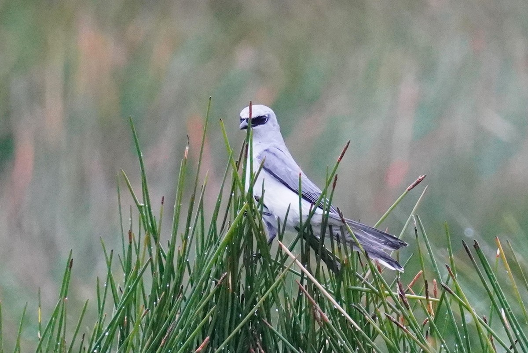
The spot at 224,292 and the bird at 287,191: which is further from the camera? Answer in a sentence.
Answer: Of the two, the spot at 224,292 and the bird at 287,191, the farther is the bird at 287,191.
What is the true 3D distance from the bird at 287,191 to the spot at 258,280? Answer in a sentence.
Answer: Between the bird at 287,191 and the spot at 258,280, the distance is 29.2 centimetres.
Find the depth of the spot at 274,198. Answer in a sentence.
Answer: The z-distance from the camera to the spot at 274,198 is 94.0 centimetres.
What's the straight distance from the spot at 224,292 over to the spot at 274,198? Answer in a sentence.
Answer: The 3D distance between the spot at 224,292 and the spot at 274,198 comes to 28.8 centimetres.
What is the distance between the camera and the spot at 258,280? Answer in a sentence.
Answer: The estimated depth of the spot at 258,280 from the camera is 66.5 centimetres.
what is distance of the spot at 162,273 to the camera
Answer in a sentence.
Answer: Along the camera's viewing axis, the spot at 162,273 is 68.7 centimetres out.
